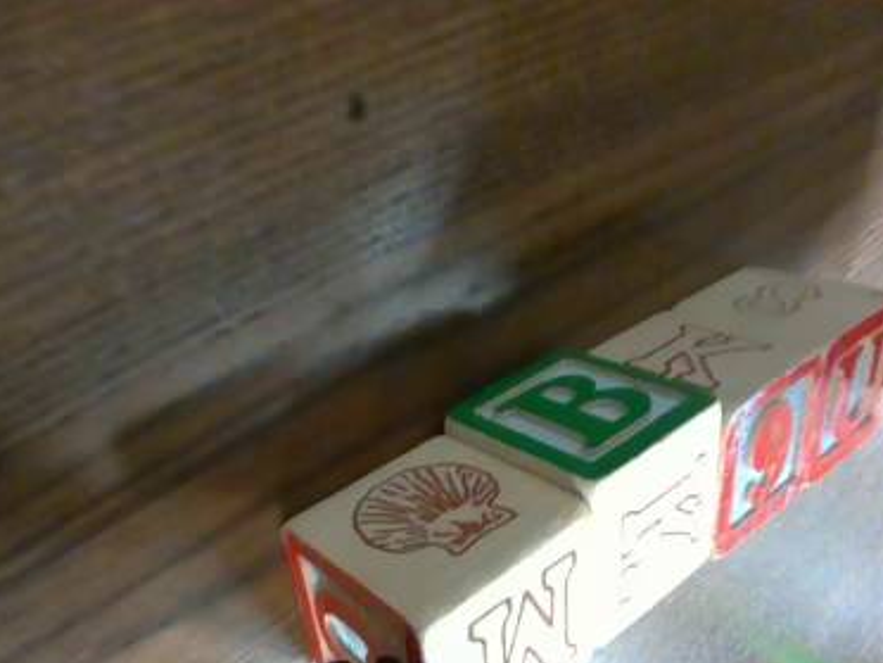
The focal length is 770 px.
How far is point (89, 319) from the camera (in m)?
0.08
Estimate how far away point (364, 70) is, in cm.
9.5
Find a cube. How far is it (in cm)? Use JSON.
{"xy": [449, 564], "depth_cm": 9.4}
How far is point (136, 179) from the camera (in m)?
0.08
